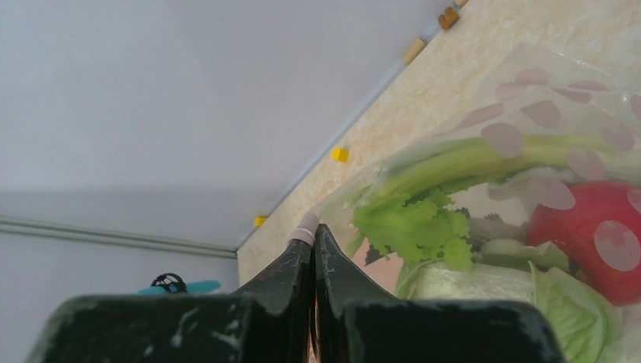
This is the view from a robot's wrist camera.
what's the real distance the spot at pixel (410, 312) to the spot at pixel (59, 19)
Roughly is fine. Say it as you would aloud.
Sixty-seven centimetres.
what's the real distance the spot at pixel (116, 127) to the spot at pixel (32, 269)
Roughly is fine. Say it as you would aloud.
Forty-two centimetres.
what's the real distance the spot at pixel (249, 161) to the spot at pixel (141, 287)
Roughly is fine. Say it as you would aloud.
Forty-six centimetres.
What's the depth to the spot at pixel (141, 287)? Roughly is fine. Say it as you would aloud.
Eighty-eight centimetres.
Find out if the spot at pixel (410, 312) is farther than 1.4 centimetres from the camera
Yes.
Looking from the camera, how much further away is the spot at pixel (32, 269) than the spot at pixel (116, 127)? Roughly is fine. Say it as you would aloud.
Ten centimetres.
